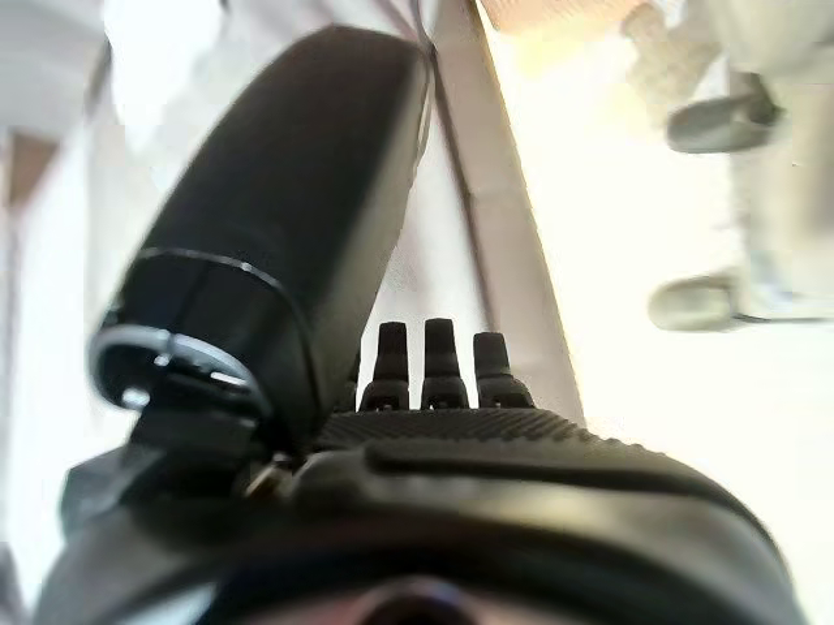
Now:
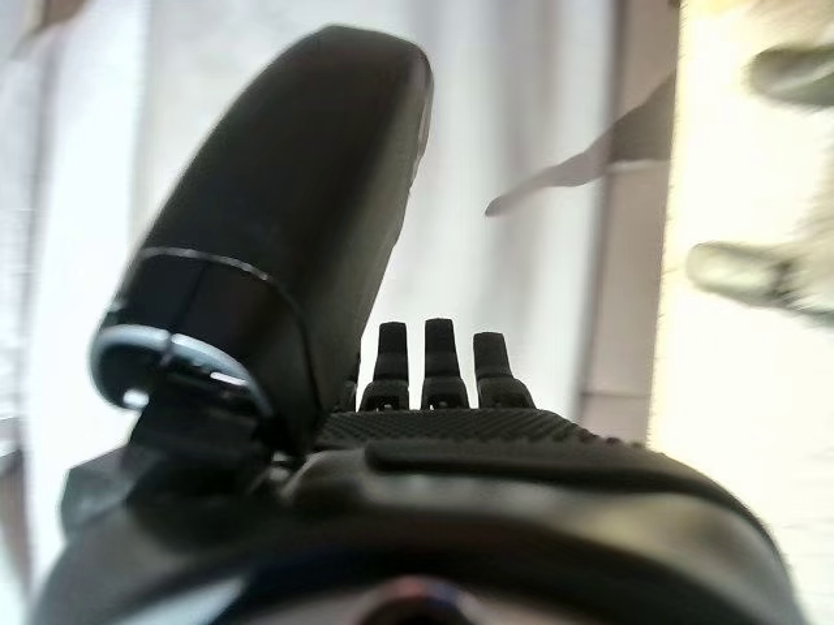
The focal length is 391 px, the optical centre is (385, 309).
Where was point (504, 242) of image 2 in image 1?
[396, 271]
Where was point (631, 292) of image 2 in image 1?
[524, 289]
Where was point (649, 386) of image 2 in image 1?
[570, 363]
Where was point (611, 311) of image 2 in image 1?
[513, 309]
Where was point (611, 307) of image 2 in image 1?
[512, 306]
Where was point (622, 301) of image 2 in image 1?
[519, 298]
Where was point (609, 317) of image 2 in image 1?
[513, 314]
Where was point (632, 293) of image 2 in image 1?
[525, 289]
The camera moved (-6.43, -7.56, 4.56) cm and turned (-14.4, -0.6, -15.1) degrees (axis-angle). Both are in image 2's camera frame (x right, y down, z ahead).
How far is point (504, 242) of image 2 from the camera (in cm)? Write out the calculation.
Same point in image 1: (396, 271)
Lens distortion: small
Without the rotation = (396, 271) rotated by (14.4, 0.6, 15.1) degrees = (424, 173)
Disparity in x = 424 - 504 = -80 px
Pixels from centre = 424 - 385 = 39 px
Depth = (focal length * move right - pixels from centre * move ahead) / disparity = (391 * (-6.43) - 39 * 4.56) / (-80) = (-2514.13 - 177.84) / (-80) = -2691.97 / (-80) = 33.6 cm
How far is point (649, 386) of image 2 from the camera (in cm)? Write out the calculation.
Same point in image 1: (570, 363)
Lens distortion: small
Without the rotation = (570, 363) rotated by (14.4, 0.6, 15.1) degrees = (564, 312)
Disparity in x = 564 - 649 = -85 px
Pixels from centre = 564 - 385 = 179 px
Depth = (focal length * move right - pixels from centre * move ahead) / disparity = (391 * (-6.43) - 179 * 4.56) / (-85) = (-2514.13 - 816.24) / (-85) = -3330.37 / (-85) = 39.2 cm
